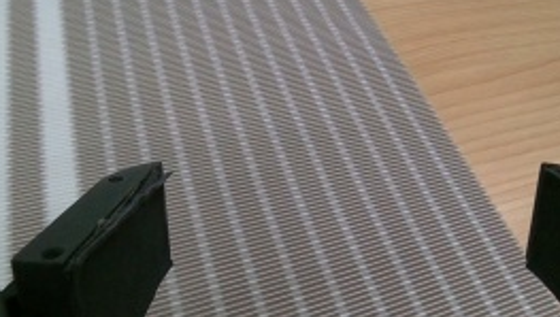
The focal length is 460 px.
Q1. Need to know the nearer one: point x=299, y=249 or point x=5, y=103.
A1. Point x=299, y=249

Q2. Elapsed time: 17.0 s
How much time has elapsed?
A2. 17.0 s

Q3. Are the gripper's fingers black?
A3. Yes, they are black.

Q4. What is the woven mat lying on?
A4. The woven mat is lying on a light wooden surface.

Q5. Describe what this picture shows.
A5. Two black gripper fingers are seen above a grey-brown woven mat with pale stripes, which covers most of a light wooden surface.

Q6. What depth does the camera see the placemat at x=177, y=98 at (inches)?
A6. 7.8 inches

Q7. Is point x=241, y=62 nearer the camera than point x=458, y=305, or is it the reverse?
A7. Point x=458, y=305

